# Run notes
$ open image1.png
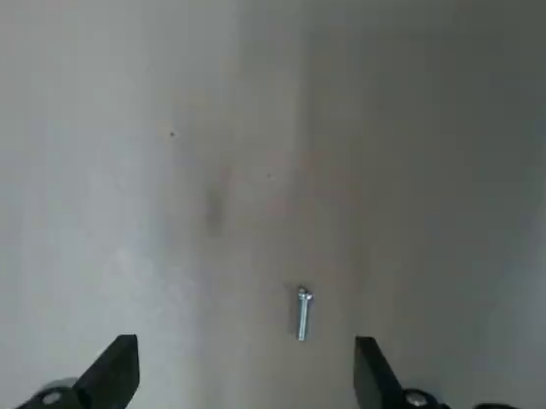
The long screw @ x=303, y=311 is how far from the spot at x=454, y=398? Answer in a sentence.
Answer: Between the spot at x=454, y=398 and the long screw @ x=303, y=311, the distance is 117 mm.
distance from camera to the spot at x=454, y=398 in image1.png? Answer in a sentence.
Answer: The photo places the spot at x=454, y=398 in image1.png at a depth of 242 mm.
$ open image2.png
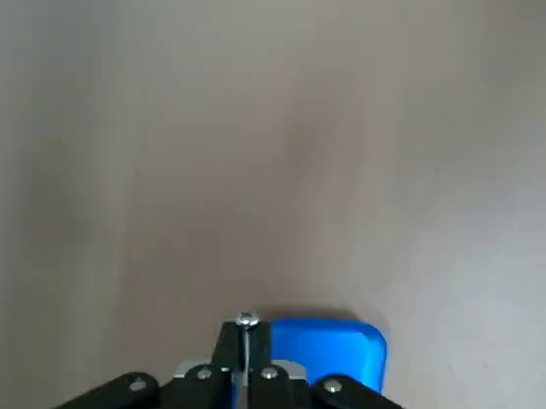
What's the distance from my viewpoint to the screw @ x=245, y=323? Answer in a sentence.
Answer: Looking through the camera, the screw @ x=245, y=323 is about 145 mm away.
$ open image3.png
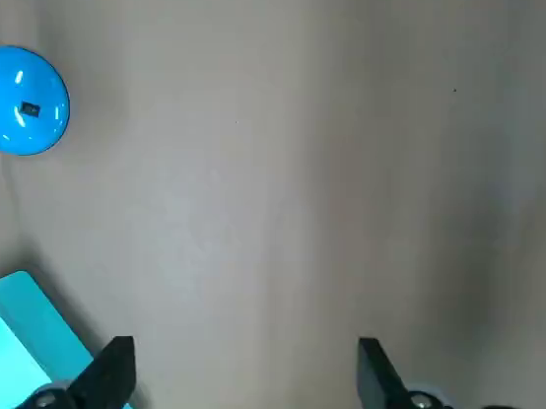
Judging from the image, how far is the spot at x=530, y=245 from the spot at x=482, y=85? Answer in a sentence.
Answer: A string stretched from the spot at x=530, y=245 to the spot at x=482, y=85 would measure 243 mm.
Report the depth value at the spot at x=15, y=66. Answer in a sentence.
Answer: The depth of the spot at x=15, y=66 is 500 mm.
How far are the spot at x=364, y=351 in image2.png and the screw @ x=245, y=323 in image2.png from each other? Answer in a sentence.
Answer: The real-world distance between the spot at x=364, y=351 in image2.png and the screw @ x=245, y=323 in image2.png is approximately 127 mm.
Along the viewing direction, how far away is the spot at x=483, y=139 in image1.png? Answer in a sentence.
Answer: The spot at x=483, y=139 in image1.png sits 212 mm from the camera.
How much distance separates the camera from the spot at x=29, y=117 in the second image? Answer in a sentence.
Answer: The spot at x=29, y=117 in the second image has a depth from the camera of 214 mm.
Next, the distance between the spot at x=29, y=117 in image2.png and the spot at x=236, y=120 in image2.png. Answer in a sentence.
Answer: Going straight from the spot at x=29, y=117 in image2.png to the spot at x=236, y=120 in image2.png covers 117 mm.
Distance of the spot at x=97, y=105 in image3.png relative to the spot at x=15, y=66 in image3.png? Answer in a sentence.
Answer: The spot at x=97, y=105 in image3.png lies at a distance from the spot at x=15, y=66 in image3.png of about 108 mm.
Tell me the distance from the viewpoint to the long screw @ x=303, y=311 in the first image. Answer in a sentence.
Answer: Measured from the camera, the long screw @ x=303, y=311 in the first image is 229 mm away.
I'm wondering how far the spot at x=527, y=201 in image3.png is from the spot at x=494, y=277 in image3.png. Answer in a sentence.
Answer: Taking depth into account, the spot at x=494, y=277 in image3.png and the spot at x=527, y=201 in image3.png are 121 mm apart.
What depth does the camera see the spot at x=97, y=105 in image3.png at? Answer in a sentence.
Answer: The range from the camera to the spot at x=97, y=105 in image3.png is 526 mm.
